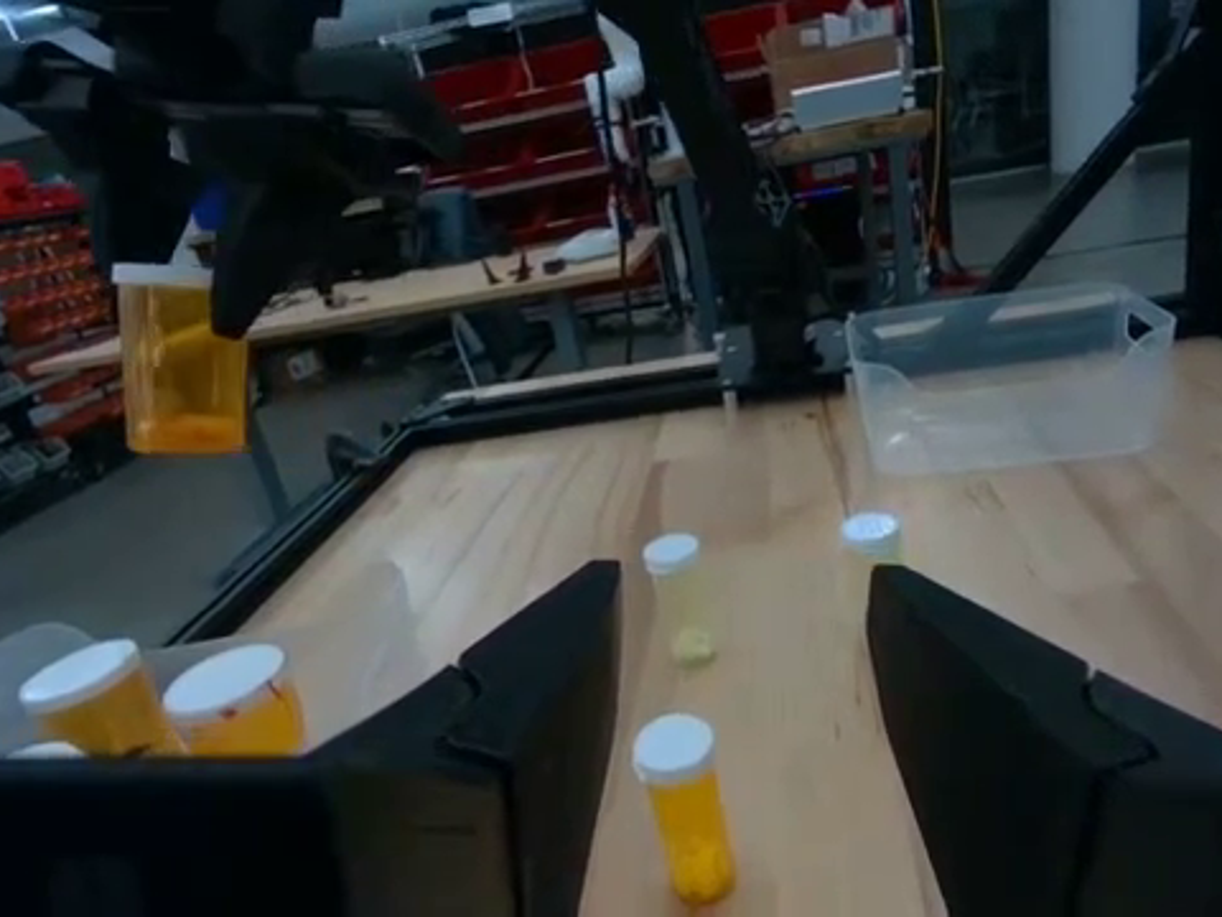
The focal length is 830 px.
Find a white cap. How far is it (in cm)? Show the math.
Location: (675, 737)
Edge pixels: (635, 750), (711, 750)
Size in the image = 711 − 635 = 76 px
Actual size ≈ 2.5 cm
Distance from the camera = focal length × actual size ÷ size in the image = 830 × 2.5 ÷ 76 = 27.3 cm
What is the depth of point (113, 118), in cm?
30.0
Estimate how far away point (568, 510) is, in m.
0.597
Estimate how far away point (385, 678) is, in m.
0.436
